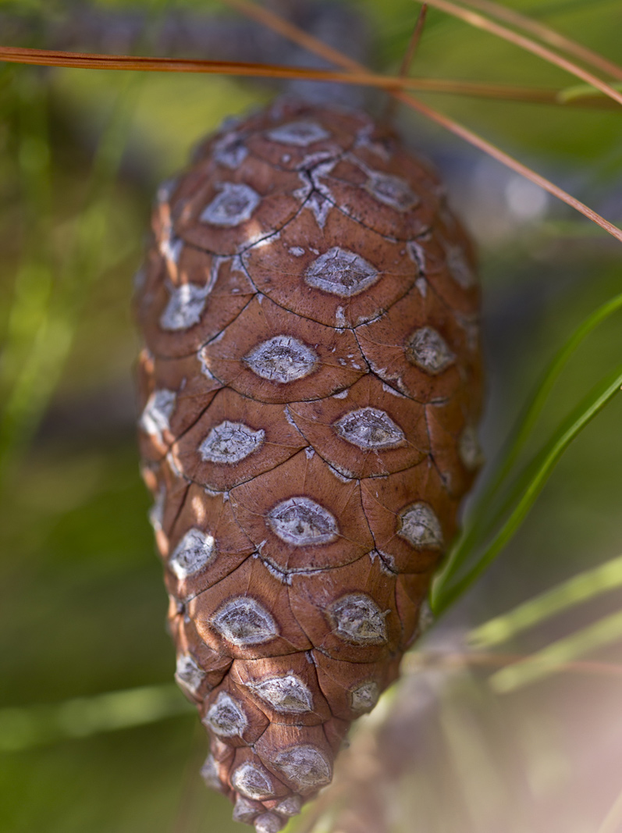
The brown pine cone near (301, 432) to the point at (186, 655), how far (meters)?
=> 0.034 m or so.
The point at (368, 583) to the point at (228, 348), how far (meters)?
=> 0.037 m or so.
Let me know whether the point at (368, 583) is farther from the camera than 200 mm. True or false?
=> false
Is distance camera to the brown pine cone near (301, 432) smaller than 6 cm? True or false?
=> false
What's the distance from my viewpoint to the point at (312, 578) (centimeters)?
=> Looks like 12.7 cm.
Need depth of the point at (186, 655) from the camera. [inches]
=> Roughly 5.2 in from the viewpoint.
